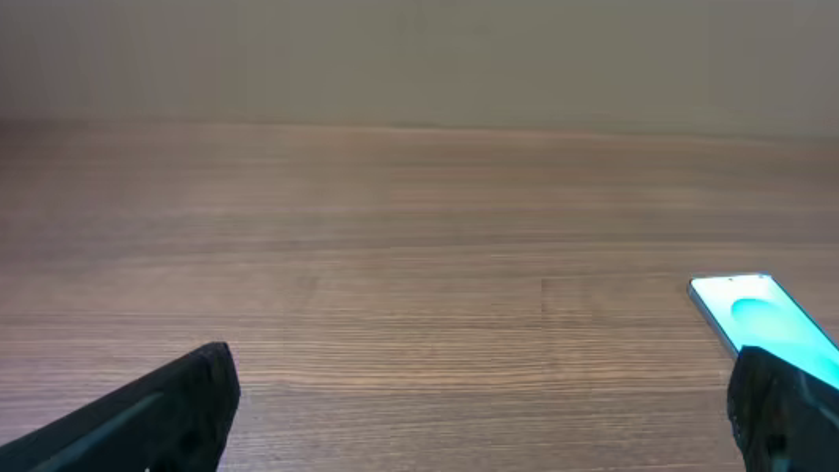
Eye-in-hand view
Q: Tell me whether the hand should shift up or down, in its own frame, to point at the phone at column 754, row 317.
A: Down.
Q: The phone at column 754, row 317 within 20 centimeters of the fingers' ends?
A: No.
